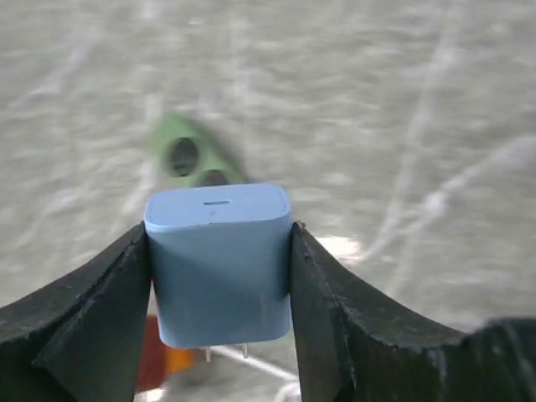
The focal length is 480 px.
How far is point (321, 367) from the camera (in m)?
0.09
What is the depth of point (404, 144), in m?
0.38
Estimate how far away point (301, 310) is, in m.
0.11
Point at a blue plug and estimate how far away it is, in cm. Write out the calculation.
Location: (220, 239)
Opposite edges: (215, 187), (228, 343)
Apparent size = √((228 - 215)² + (343 - 187)²) = 157 px
Real size ≈ 4.7 cm
Depth = focal length × real size / apparent size = 480 × 4.7 / 157 = 14.4 cm
